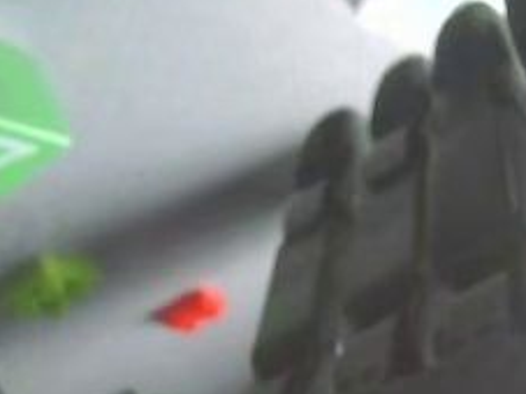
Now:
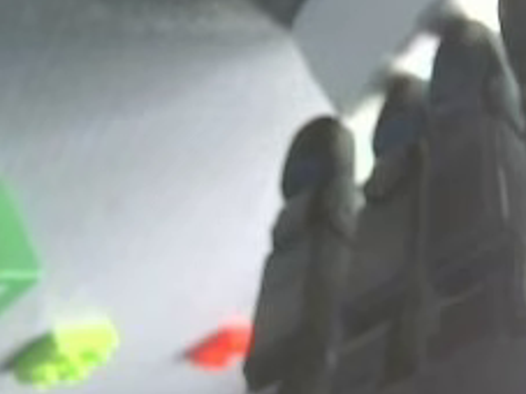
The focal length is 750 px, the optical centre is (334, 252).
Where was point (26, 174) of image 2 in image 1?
[53, 53]
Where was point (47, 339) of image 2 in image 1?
[33, 267]
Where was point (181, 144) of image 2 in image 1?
[196, 48]
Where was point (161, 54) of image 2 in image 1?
out of view
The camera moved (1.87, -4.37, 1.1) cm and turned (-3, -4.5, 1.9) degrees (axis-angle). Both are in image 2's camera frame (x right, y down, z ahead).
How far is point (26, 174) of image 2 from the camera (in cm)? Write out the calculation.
Match in image 1: (53, 53)
Lens distortion: small
Corrected for the turn = (53, 53) rotated by (3, 4.5, -1.9) degrees = (108, 25)
Parallax in y = 25 − 174 = -149 px
Pixels from centre = 25 − 252 = -227 px
Depth = (focal length × move down − pixels from centre × move ahead) ÷ parallax = (750 × (-4.37) − (-227) × 1.1) ÷ (-149) = (-3277.5 − (-249.7)) ÷ (-149) = -3027.8 ÷ (-149) = 20.3 cm
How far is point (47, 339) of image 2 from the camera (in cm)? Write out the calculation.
Match in image 1: (33, 267)
Lens distortion: small
Corrected for the turn = (33, 267) rotated by (3, 4.5, -1.9) degrees = (99, 237)
Parallax in y = 237 − 339 = -102 px
Pixels from centre = 237 − 252 = -15 px
Depth = (focal length × move down − pixels from centre × move ahead) ÷ parallax = (750 × (-4.37) − (-15) × 1.1) ÷ (-102) = (-3277.5 − (-16.5)) ÷ (-102) = -3261 ÷ (-102) = 32.0 cm
